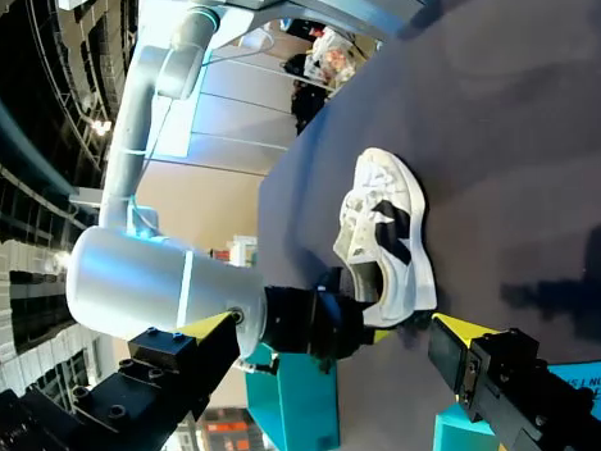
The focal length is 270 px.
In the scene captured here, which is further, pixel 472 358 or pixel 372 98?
pixel 372 98

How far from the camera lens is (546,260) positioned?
0.20 m

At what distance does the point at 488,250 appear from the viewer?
27.6cm

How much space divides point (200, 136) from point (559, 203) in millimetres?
2567

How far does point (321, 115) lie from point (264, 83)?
2.40 metres

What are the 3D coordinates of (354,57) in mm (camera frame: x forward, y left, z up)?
(2038, -439, 1497)

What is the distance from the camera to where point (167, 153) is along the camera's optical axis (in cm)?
197.8

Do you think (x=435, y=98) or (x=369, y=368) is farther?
(x=369, y=368)

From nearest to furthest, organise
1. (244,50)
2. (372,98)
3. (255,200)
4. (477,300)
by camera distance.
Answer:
(477,300), (372,98), (255,200), (244,50)

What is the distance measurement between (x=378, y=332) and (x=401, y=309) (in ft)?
0.16

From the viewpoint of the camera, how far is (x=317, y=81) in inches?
95.72

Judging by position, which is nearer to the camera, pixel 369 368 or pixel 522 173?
pixel 522 173

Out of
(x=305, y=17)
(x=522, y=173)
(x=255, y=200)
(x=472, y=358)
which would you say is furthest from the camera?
(x=255, y=200)

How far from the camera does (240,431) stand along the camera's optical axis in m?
3.37

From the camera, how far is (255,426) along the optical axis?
3.56 meters

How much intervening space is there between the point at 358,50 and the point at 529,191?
2.34 meters

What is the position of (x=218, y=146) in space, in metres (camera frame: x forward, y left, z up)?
(2.396, 0.784, 0.727)

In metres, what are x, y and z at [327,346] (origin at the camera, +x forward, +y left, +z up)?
(0.246, -0.024, -0.118)

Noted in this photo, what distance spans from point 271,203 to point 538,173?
38.66 inches

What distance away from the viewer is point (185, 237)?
2.25 meters

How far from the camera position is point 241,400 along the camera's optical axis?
2.40m

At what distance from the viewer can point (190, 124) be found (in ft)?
6.34

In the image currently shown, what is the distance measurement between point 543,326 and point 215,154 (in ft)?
8.36
